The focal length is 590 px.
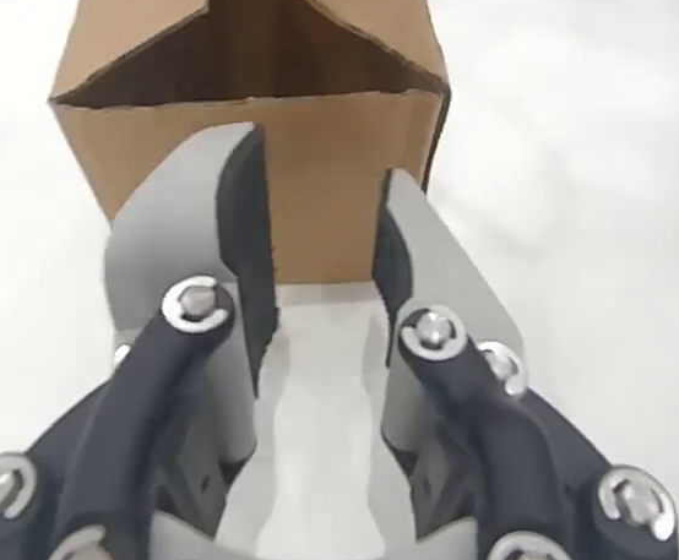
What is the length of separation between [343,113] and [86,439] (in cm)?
7.7

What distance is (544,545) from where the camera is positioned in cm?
6.7

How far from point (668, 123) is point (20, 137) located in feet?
0.822

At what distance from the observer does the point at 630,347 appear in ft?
0.586

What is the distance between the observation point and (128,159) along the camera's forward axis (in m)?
0.124

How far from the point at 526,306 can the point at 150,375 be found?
0.136 m

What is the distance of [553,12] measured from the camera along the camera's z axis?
0.252 meters

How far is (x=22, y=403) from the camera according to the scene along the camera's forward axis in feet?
0.549

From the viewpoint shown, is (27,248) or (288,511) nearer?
(288,511)

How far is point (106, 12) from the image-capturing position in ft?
0.397

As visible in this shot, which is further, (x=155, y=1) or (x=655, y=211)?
(x=655, y=211)

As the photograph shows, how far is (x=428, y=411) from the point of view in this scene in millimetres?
81

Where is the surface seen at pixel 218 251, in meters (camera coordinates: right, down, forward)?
(-0.018, -0.004, 0.089)

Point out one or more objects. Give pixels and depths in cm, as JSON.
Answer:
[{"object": "carton", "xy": [347, 9], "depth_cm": 10.9}]

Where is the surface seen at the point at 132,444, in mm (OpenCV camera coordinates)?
(-25, 20, 72)

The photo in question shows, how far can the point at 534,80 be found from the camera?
0.232 metres

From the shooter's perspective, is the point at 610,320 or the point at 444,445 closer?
the point at 444,445

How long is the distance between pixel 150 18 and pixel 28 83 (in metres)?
0.146
